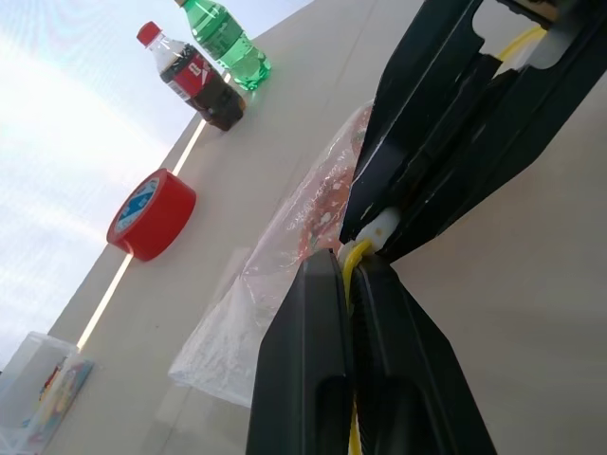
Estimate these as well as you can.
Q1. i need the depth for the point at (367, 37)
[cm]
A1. 41.7

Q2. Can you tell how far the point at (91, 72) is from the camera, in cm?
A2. 72.0

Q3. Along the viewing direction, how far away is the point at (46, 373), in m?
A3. 0.379

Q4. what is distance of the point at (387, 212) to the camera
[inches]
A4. 3.5

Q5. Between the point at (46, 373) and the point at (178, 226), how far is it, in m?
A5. 0.201

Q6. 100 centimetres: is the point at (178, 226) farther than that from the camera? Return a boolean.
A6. false

